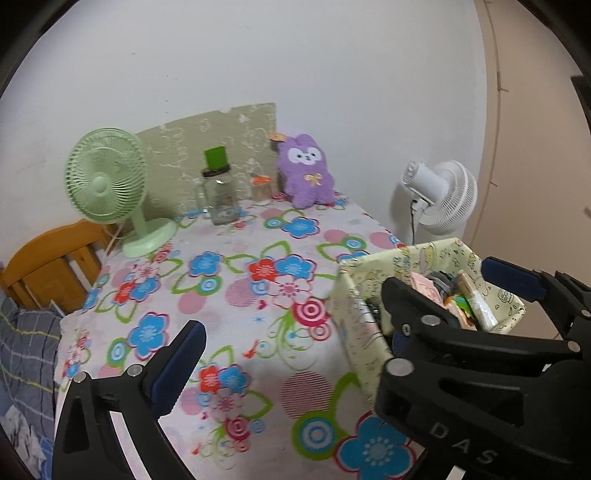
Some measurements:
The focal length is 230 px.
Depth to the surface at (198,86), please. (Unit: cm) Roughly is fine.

43 cm

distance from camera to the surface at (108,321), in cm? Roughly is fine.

30 cm

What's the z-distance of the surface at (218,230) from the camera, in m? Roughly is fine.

0.52 m

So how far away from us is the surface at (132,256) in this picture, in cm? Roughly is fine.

46 cm

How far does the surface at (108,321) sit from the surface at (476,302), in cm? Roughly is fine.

58 cm

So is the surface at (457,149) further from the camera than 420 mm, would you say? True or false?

true

